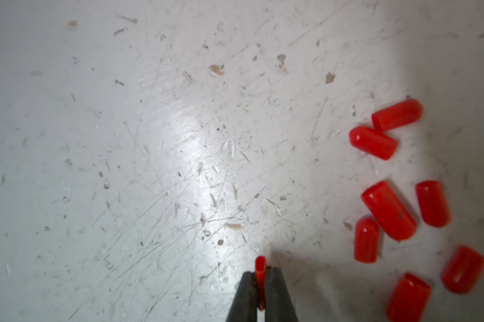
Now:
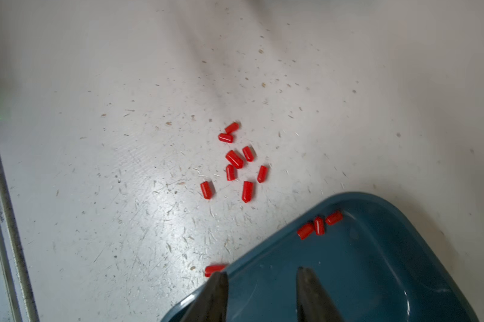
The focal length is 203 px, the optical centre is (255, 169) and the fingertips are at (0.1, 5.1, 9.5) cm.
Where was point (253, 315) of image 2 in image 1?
out of view
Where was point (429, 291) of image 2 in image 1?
out of view
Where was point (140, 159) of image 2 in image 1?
[147, 147]
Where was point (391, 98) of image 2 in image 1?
out of view
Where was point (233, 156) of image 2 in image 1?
[384, 200]
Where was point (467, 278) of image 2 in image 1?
out of view
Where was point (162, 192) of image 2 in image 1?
[193, 234]
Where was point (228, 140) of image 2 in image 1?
[377, 150]
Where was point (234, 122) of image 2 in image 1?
[401, 100]
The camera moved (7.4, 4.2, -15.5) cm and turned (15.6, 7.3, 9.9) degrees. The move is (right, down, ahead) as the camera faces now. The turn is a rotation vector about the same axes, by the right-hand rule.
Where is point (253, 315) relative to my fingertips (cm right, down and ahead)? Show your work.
Same point in image 1: out of view, so can't triangulate
Depth ≈ 22.2 cm
Right of the camera ≈ -0.2 cm
Down from the camera ≈ 15.0 cm
From the fingertips = (right, down, depth) − fingertips = (-0.2, 15.0, 22.2) − (0.1, 5.1, 9.5) = (-0.3, 9.9, 12.7) cm
Would the fingertips close on that exact spot? no
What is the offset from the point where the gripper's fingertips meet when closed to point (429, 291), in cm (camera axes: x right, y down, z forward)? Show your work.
Same point in image 1: out of view, so can't triangulate
Depth ≈ 18.9 cm
Right of the camera ≈ 16.2 cm
Down from the camera ≈ 10.7 cm
From the fingertips = (right, down, depth) − fingertips = (16.2, 10.7, 18.9) − (0.1, 5.1, 9.5) = (16.1, 5.6, 9.4) cm
Would the fingertips close on that exact spot? no
